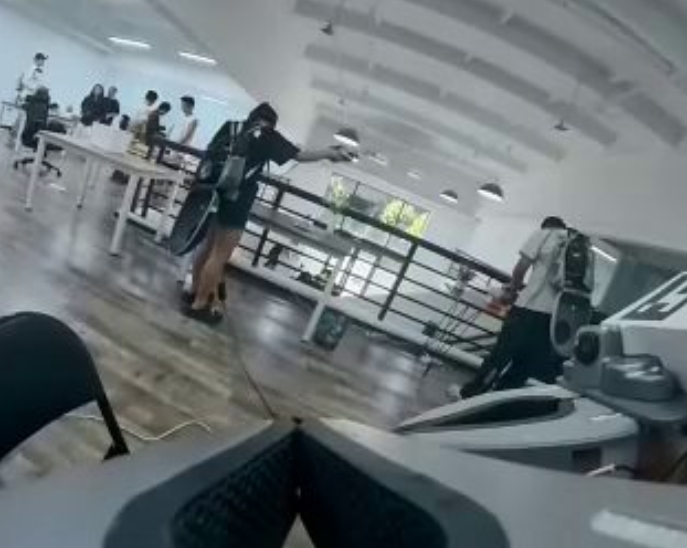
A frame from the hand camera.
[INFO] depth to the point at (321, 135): 232.3 in
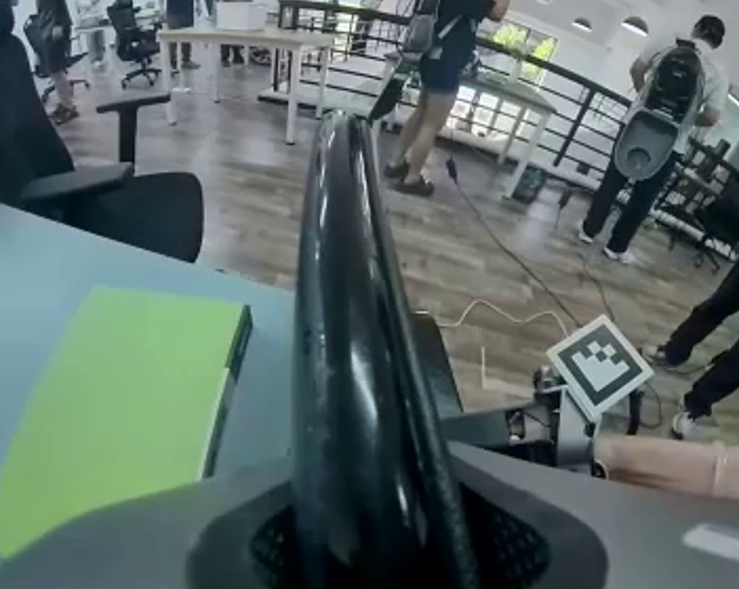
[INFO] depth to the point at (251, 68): 158.2 in
